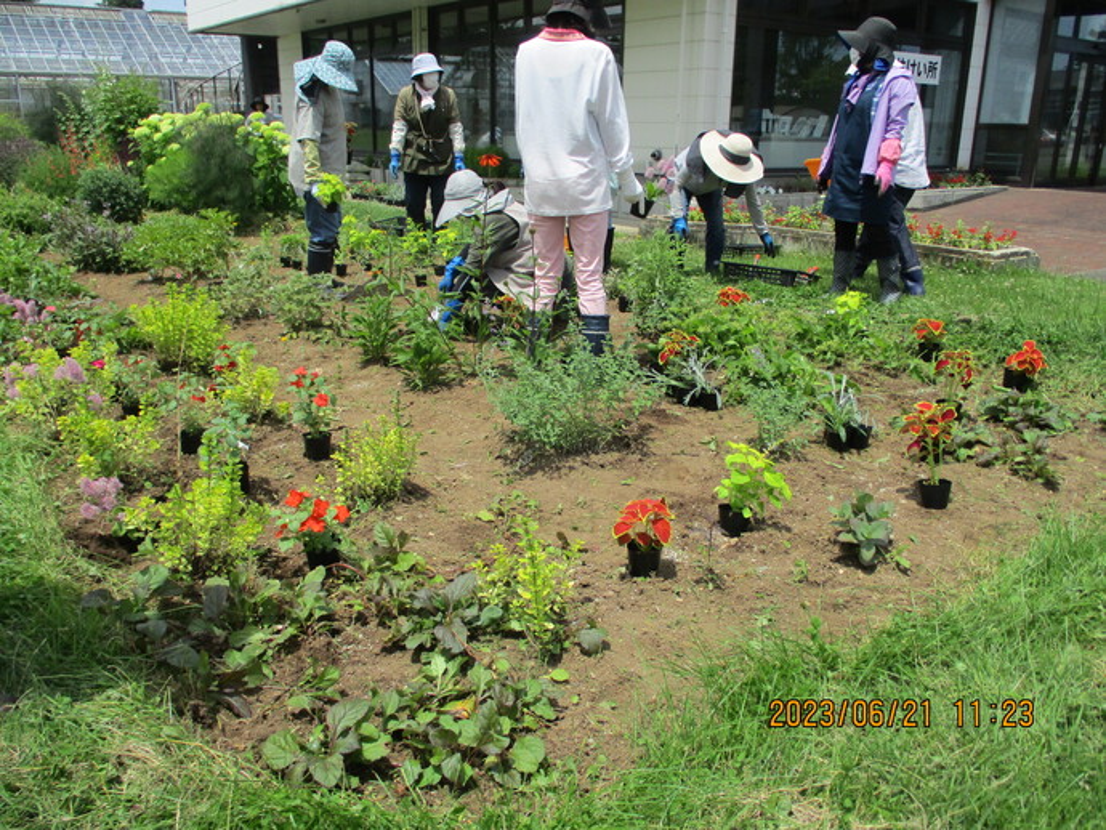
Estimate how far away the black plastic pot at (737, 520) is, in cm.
309.2
